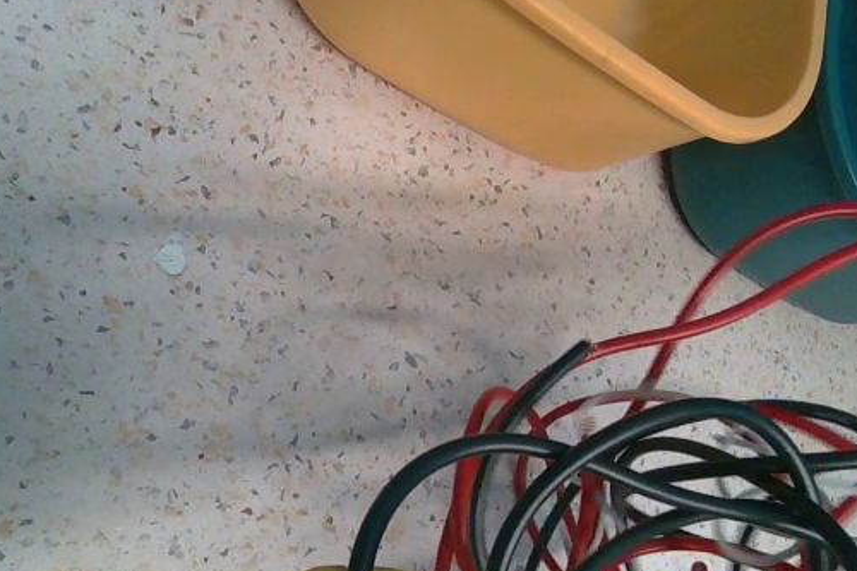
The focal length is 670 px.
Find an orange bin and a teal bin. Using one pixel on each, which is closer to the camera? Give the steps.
Orange bin: pixel (581, 59), depth ≈ 15.3 cm
Teal bin: pixel (837, 156), depth ≈ 19.3 cm
Compare the depths: 15.3 < 19.3
Closer to the camera: orange bin
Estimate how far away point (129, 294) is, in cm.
15.8
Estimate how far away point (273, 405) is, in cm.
17.2
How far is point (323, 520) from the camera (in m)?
0.176
